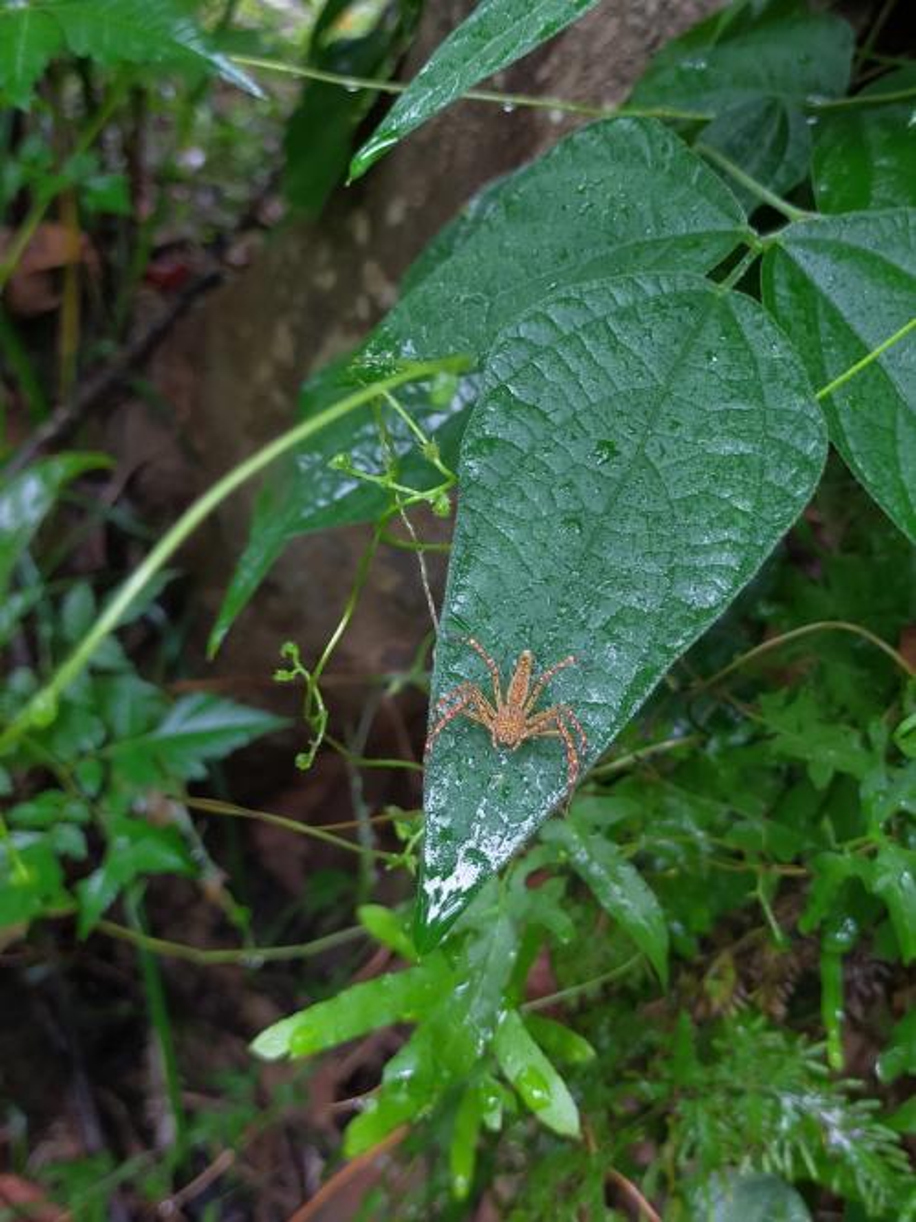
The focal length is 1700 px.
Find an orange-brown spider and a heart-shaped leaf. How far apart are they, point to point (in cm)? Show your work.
Orange-brown spider: pixel (513, 709), depth ≈ 25.2 cm
Heart-shaped leaf: pixel (605, 530), depth ≈ 25.8 cm
Difference across the image ≈ 3.0 cm
Depth difference = 25.8 - 25.2 = 0.6 cm
Total distance = √(difference across the image² + depth difference²) = √(3.0² + 0.6²) = 3.1 cm
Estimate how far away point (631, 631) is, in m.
0.251
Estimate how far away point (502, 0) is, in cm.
27.3
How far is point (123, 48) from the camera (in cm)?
34.8
